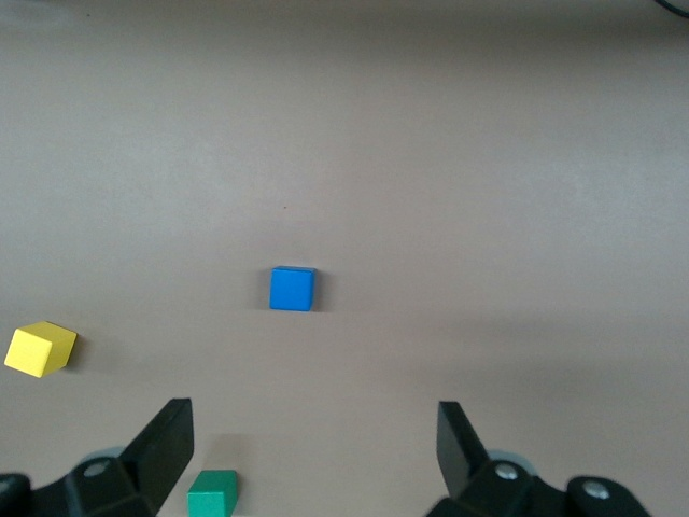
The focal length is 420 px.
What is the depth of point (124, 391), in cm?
56.9
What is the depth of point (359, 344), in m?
0.560
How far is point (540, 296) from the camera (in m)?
0.552
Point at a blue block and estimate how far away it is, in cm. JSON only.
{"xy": [291, 289], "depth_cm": 50.6}
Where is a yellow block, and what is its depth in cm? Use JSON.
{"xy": [41, 348], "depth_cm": 51.3}
